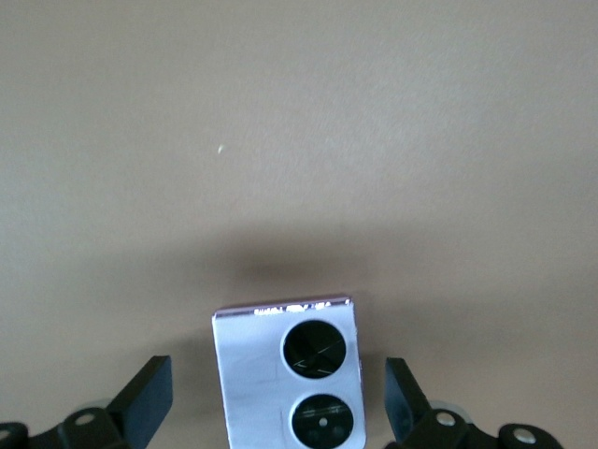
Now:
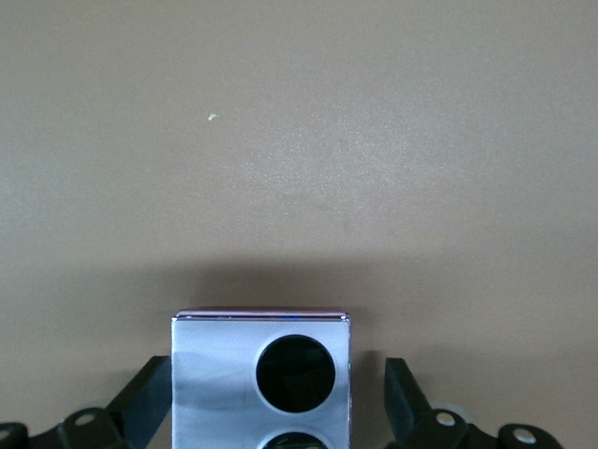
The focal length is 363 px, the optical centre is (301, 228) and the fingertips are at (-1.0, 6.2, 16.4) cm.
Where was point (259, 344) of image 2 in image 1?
[283, 330]
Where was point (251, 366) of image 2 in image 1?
[279, 347]
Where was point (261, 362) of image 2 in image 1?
[286, 343]
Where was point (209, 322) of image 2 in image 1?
[242, 317]
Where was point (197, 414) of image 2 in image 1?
[242, 388]
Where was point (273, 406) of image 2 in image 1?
[299, 376]
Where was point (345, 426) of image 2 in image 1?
[358, 385]
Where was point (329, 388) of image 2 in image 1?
[342, 357]
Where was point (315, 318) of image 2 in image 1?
[325, 305]
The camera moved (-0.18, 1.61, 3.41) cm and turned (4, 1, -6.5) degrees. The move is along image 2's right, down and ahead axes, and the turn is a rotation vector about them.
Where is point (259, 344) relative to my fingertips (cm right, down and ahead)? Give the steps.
Same point in image 1: (283, 330)
Lens distortion: small
Without the rotation = (283, 330) rotated by (-4, -1, 6.5) degrees = (263, 355)
Shift in y = 355 - 344 = 11 px
Pixels from centre = 355 - 228 = 127 px
Depth = (focal length × move down - pixels from centre × move ahead) / shift = (363 × 1.61 - 127 × 3.41) / 11 = (584.43 - 433.07) / 11 = 151.36 / 11 = 13.8 cm
Right of the camera = (x - centre x) × depth / focal length = (259 - 301) × 13.8 / 363 = -1.6 cm
Down from the camera = (y - centre y) × depth / focal length = (344 - 228) × 13.8 / 363 = 4.4 cm
Offset = (right, down, depth) - fingertips = (-1.6, 4.4, 13.8) - (-1.0, 6.2, 16.4) = (-0.6, -1.8, -2.6) cm
Between the fingers? no
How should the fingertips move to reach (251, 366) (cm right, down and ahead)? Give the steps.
Same point in image 1: (279, 347)
Lens distortion: small
Without the rotation = (279, 347) rotated by (-4, -1, 6.5) degrees = (257, 372)
Shift in x = 257 - 251 = 6 px, too small to triangulate
Depth by eye ≈ 14.7 cm
Right of the camera = (x - centre x) × depth / focal length = (251 - 301) × 14.7 / 363 = -2.0 cm
Down from the camera = (y - centre y) × depth / focal length = (366 - 228) × 14.7 / 363 = 5.6 cm
Offset = (right, down, depth) - fingertips = (-2.0, 5.6, 14.7) - (-1.0, 6.2, 16.4) = (-1.0, -0.6, -1.7) cm
Between the fingers? yes
